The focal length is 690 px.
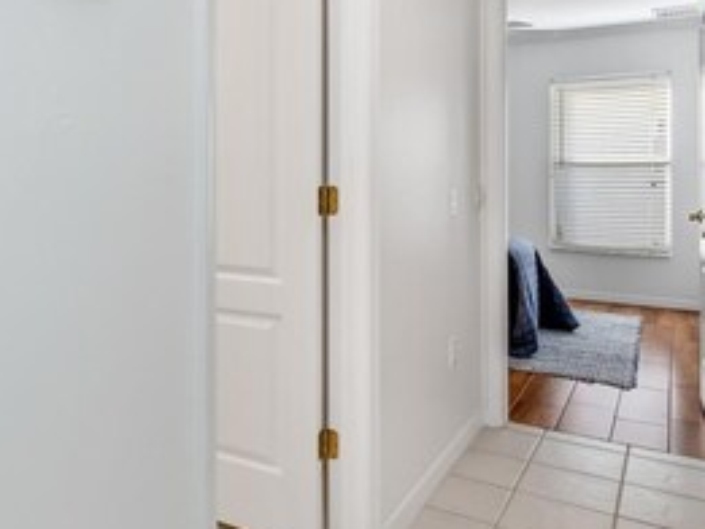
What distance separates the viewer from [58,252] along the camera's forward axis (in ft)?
3.28

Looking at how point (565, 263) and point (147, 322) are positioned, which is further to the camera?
point (565, 263)

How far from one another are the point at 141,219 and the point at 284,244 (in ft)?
3.61

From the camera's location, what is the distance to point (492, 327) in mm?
3603

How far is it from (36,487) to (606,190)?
6.45 metres

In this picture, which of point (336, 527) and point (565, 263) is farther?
point (565, 263)

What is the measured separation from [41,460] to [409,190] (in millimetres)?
1780

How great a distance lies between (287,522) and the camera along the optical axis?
93.6 inches

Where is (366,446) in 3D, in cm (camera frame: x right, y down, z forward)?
(0, 54, 230)

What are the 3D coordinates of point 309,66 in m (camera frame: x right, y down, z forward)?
(-0.15, -0.63, 2.17)

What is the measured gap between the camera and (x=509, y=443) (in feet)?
11.4

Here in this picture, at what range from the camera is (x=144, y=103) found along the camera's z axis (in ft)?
3.81

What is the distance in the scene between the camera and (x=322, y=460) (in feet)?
7.67

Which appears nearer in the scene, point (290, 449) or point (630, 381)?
point (290, 449)

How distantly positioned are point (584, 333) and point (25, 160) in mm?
5009

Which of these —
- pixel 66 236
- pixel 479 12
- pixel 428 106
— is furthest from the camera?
pixel 479 12

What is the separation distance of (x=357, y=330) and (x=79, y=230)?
1.31 m

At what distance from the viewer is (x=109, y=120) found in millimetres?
1080

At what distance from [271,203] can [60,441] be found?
1329 millimetres

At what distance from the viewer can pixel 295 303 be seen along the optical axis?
2280 millimetres

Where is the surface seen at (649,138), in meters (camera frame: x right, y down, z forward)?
(2.36, -1.12, 6.64)

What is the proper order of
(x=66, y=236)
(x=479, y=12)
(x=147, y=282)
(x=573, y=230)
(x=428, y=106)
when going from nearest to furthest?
1. (x=66, y=236)
2. (x=147, y=282)
3. (x=428, y=106)
4. (x=479, y=12)
5. (x=573, y=230)

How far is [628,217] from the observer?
680cm
